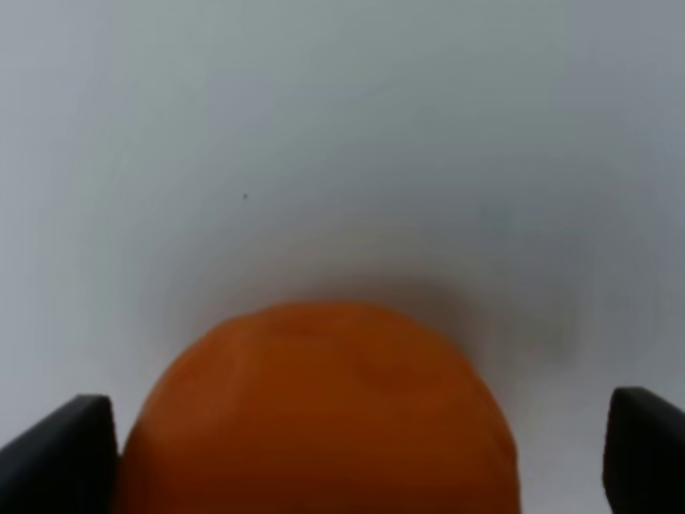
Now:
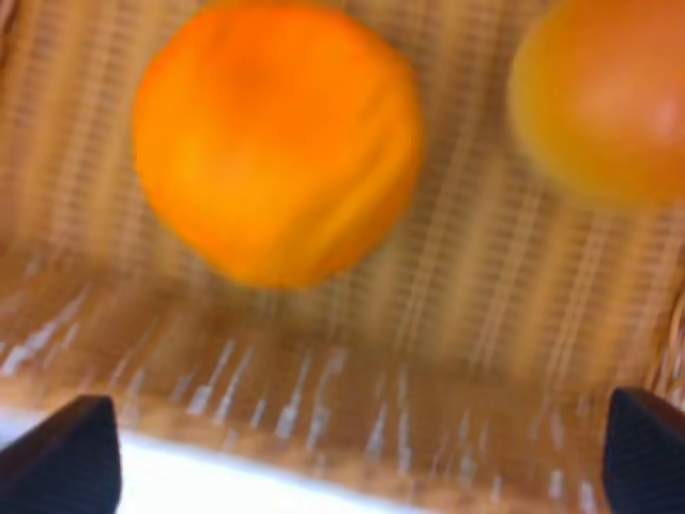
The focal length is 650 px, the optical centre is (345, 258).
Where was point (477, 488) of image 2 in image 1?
out of view
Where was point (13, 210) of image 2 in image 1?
out of view
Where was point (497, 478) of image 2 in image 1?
out of view
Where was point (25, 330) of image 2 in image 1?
out of view
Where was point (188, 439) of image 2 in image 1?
out of view
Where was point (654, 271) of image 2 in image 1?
out of view
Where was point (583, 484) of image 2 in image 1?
out of view
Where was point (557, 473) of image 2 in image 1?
out of view
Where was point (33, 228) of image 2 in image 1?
out of view
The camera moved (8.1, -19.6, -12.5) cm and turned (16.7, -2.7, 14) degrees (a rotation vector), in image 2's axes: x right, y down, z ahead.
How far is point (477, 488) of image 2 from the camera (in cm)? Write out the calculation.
Match in image 1: out of view, so can't triangulate
Estimated depth ~ 18.6 cm
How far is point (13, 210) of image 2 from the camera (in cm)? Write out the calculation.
Match in image 1: out of view, so can't triangulate
Estimated depth ~ 23.5 cm
